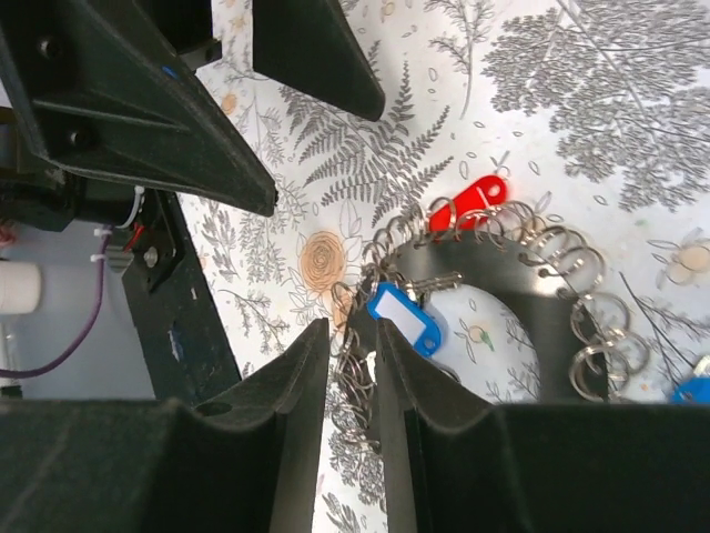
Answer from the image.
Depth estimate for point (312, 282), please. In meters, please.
0.288

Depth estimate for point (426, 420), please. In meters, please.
0.064

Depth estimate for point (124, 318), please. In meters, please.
0.460

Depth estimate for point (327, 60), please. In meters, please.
0.204

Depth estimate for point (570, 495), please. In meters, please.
0.029

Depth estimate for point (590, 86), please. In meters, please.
0.189

